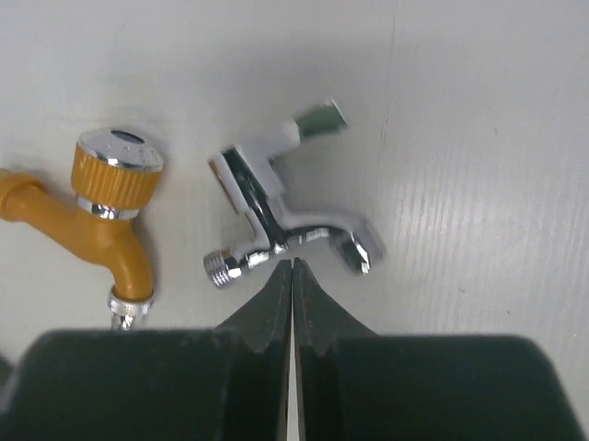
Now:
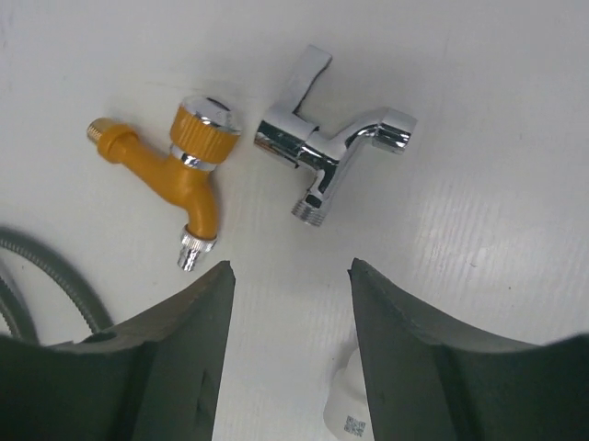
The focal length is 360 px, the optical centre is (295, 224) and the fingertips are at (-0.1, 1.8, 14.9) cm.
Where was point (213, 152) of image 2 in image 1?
[129, 197]
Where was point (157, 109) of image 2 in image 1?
[64, 149]
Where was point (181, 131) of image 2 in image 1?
[82, 178]
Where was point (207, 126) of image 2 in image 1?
[112, 167]
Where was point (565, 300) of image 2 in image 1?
[577, 319]
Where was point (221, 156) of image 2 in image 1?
[141, 199]
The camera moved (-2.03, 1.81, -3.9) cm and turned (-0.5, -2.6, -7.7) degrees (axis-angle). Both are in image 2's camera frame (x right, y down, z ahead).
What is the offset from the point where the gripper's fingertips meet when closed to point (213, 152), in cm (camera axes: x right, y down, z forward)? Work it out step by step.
Same point in image 1: (129, 197)
Lens distortion: small
With the camera's turn undone = (129, 197) rotated by (0.5, 2.6, 7.7) degrees = (153, 174)
Disparity in x = 153 - 213 = -60 px
Pixels from centre = 153 - 295 = -142 px
Depth = (focal length × move right - pixels from centre × move ahead) / disparity = (360 × (-2.03) - (-142) × (-3.9)) / (-60) = (-730.8 - 553.8) / (-60) = -1284.6 / (-60) = 21.4 cm
Right of the camera = (x - centre x) × depth / focal length = (213 - 295) × 21.4 / 360 = -4.9 cm
Down from the camera = (y - centre y) × depth / focal length = (152 - 224) × 21.4 / 360 = -4.3 cm
Offset = (right, down, depth) - fingertips = (-4.9, -4.3, 21.4) - (-0.1, 1.8, 14.9) = (-4.8, -6.1, 6.5) cm
Between the fingers? no
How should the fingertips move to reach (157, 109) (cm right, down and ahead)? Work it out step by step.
Same point in image 1: (64, 149)
Lens distortion: small
With the camera's turn undone = (64, 149) rotated by (0.5, 2.6, 7.7) degrees = (98, 119)
Disparity in x = 98 - 157 = -59 px
Pixels from centre = 98 - 295 = -197 px
Depth = (focal length × move right - pixels from centre × move ahead) / disparity = (360 × (-2.03) - (-197) × (-3.9)) / (-59) = (-730.8 - 768.3) / (-59) = -1499.1 / (-59) = 25.4 cm
Right of the camera = (x - centre x) × depth / focal length = (157 - 295) × 25.4 / 360 = -9.7 cm
Down from the camera = (y - centre y) × depth / focal length = (109 - 224) × 25.4 / 360 = -8.1 cm
Offset = (right, down, depth) - fingertips = (-9.7, -8.1, 25.4) - (-0.1, 1.8, 14.9) = (-9.6, -9.9, 10.5) cm
Between the fingers? no
